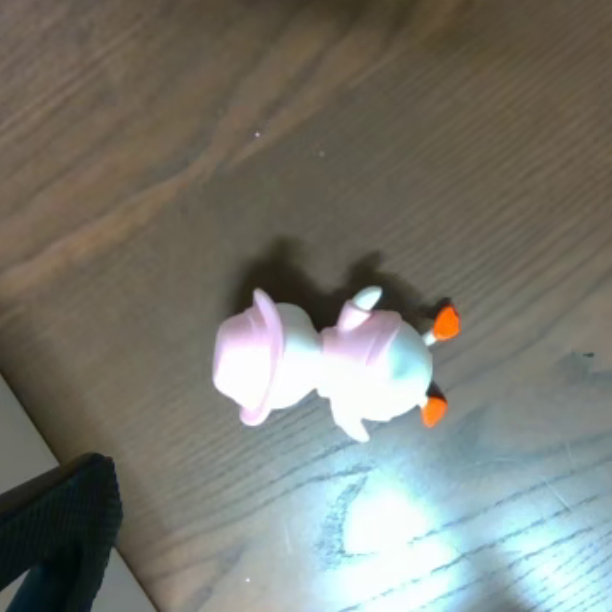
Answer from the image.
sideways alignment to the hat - 5.7cm to the left
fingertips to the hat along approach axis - 15.4cm
